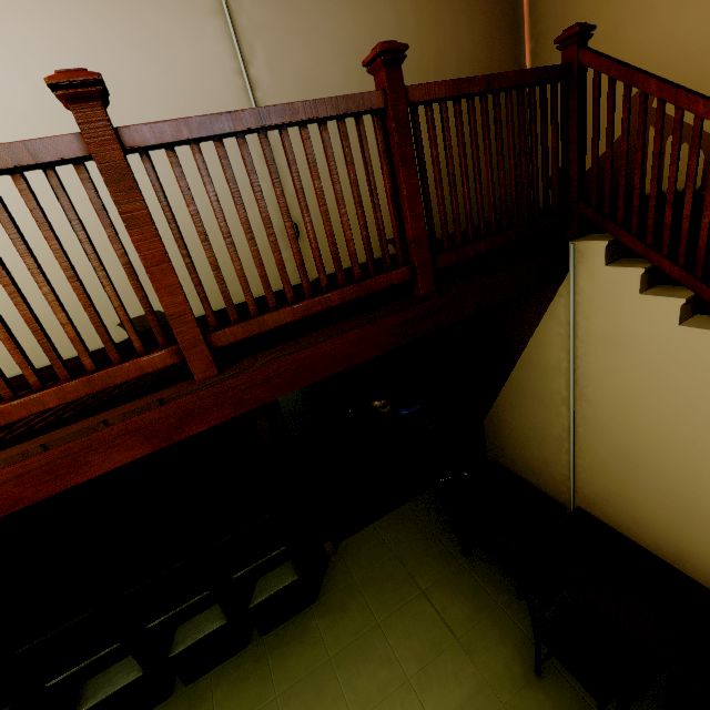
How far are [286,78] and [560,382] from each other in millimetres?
3064

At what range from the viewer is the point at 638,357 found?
2.12 m

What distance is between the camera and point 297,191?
149 cm

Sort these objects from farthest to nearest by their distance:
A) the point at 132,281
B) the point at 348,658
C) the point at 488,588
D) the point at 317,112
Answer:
the point at 488,588, the point at 348,658, the point at 317,112, the point at 132,281

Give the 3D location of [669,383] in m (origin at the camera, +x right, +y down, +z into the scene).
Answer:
(1.79, 0.16, 2.03)

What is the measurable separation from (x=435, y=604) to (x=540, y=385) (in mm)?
2261

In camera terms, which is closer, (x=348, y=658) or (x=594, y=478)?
(x=594, y=478)

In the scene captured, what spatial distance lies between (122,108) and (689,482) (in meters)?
4.22

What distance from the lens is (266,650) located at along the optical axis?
10.8ft

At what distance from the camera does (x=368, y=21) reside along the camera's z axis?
2.78m

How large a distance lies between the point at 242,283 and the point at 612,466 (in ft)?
9.17

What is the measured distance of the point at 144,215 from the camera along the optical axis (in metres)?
1.26

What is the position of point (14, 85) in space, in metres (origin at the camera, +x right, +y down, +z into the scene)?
(-1.97, -1.56, 2.05)

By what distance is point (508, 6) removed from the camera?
3260mm

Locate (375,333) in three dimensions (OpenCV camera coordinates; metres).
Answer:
(0.10, -0.11, 1.79)

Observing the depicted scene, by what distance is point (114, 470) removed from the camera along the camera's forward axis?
9.04 ft

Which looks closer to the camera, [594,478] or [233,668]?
[594,478]

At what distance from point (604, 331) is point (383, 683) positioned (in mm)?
3180

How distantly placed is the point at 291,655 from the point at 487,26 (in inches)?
235

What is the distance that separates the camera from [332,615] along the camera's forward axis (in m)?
3.45

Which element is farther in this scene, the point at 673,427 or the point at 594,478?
the point at 594,478

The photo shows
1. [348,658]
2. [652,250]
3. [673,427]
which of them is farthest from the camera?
[348,658]

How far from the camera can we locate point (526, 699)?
2.59 metres
